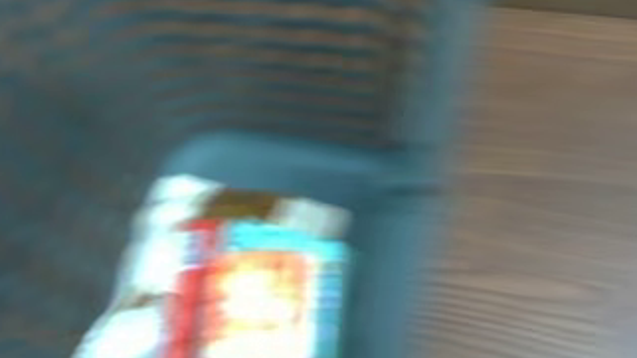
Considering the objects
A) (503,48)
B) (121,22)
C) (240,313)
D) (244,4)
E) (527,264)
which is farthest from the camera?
(503,48)

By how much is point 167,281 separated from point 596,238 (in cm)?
33.2

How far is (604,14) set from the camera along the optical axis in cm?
58.8

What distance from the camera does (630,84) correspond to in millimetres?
540

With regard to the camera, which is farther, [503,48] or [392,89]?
[503,48]

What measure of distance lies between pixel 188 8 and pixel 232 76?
0.067 m

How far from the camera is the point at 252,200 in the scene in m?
0.522

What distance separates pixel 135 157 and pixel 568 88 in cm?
37.0

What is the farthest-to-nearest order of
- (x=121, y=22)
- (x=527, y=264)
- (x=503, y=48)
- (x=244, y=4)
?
(x=503, y=48) → (x=527, y=264) → (x=121, y=22) → (x=244, y=4)

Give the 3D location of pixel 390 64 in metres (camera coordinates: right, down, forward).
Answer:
(0.047, -0.074, 0.413)

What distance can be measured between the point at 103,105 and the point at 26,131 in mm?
68

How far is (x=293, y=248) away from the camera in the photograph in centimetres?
36.4

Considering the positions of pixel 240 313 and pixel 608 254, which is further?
pixel 608 254

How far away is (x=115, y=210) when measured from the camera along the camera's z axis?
1.636 feet

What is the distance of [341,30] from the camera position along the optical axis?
40.2 cm

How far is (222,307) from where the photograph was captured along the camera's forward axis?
35.7 centimetres

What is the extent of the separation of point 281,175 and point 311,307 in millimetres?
204

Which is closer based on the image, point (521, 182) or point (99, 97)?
point (99, 97)

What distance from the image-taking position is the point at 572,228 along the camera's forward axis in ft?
1.630

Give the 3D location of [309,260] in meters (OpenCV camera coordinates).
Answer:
(-0.005, 0.045, 0.359)

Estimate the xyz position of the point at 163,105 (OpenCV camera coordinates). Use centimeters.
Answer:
(-12.3, -5.8, 51.8)

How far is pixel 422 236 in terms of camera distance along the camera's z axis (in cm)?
25.0

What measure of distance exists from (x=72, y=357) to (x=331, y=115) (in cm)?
26.0
